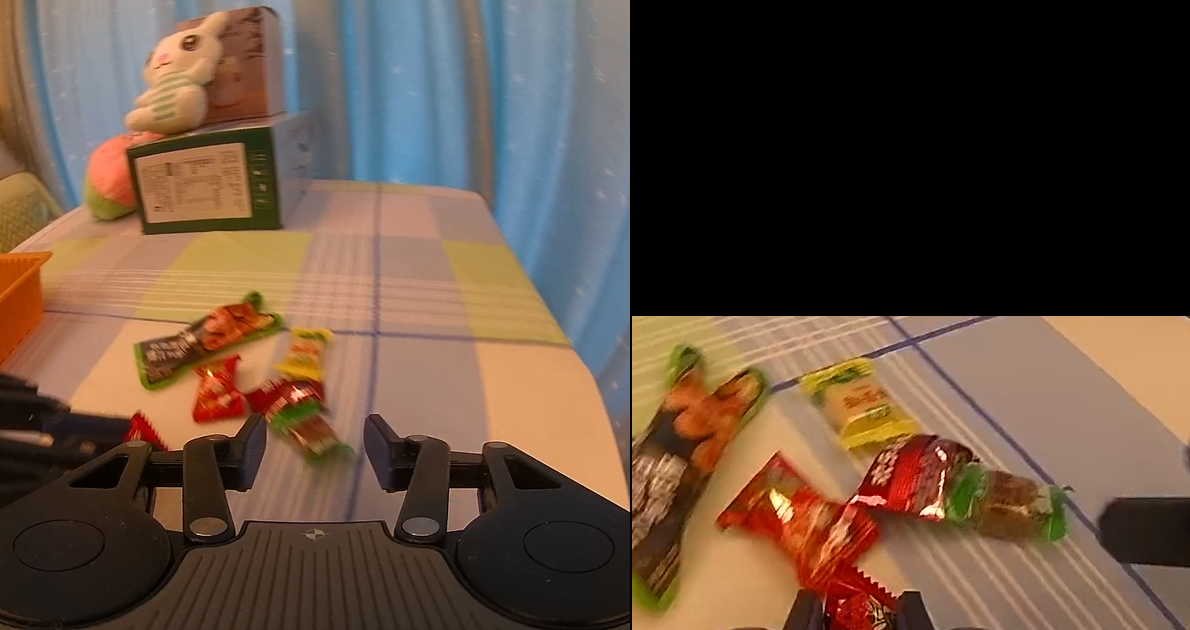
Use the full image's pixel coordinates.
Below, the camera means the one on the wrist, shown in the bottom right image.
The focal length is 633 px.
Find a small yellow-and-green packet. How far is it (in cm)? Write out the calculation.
Pixel: (858, 406)
Opposite edges: (830, 426), (884, 388)
Apparent span = √((884 - 830)² + (426 - 388)²) = 66 px
Real span ≈ 2.7 cm
Distance = focal length × real span / apparent span = 633 × 2.7 / 66 = 25.9 cm
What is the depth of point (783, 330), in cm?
28.6
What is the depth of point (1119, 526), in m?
0.166
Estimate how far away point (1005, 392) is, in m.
0.269
